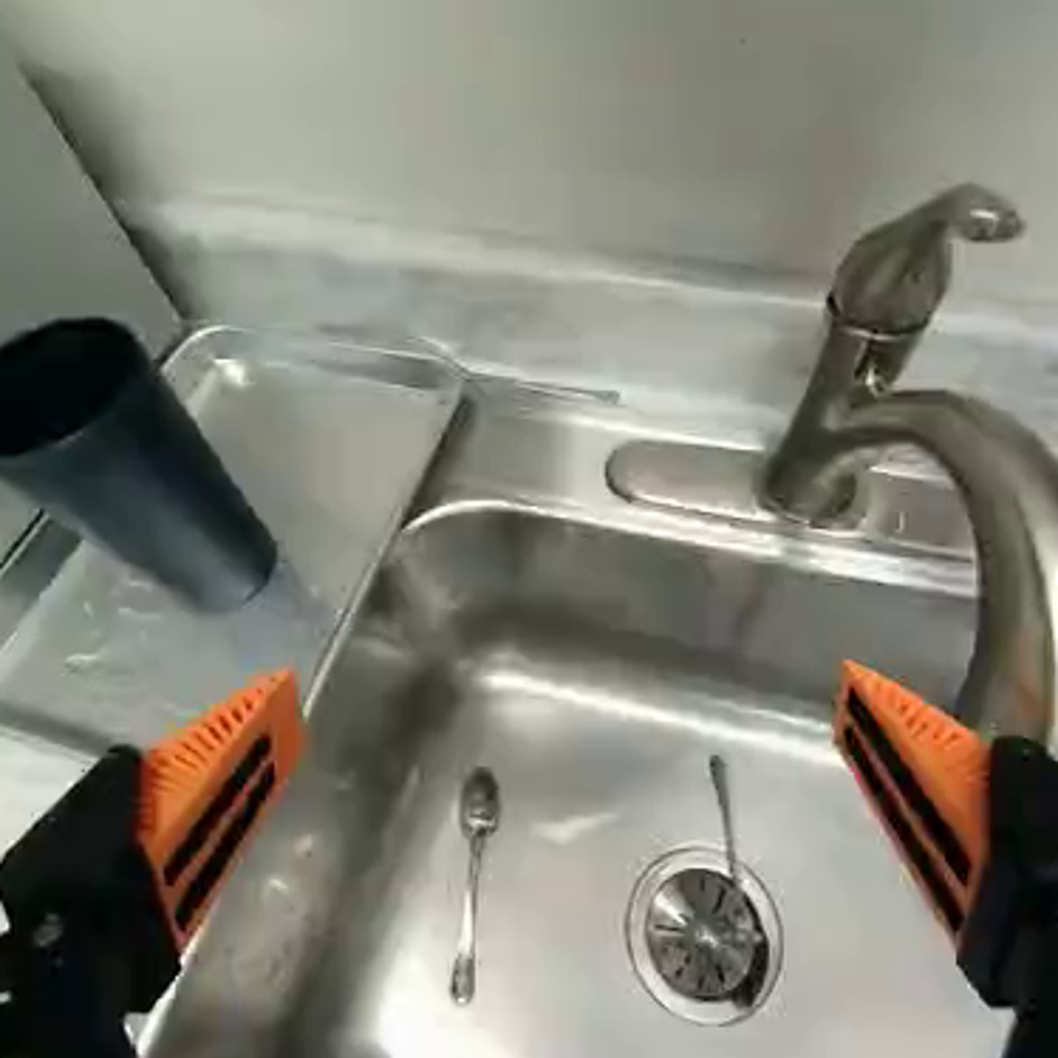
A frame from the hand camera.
> What gripper opening do I need for the round drain located at (702, 932) (cm)? Don't use digits.
eleven centimetres
> Which is closer to where the photo was taken from, the silver-toned rectangular tray located at (74, 649) or the round drain located at (702, 932)?
the silver-toned rectangular tray
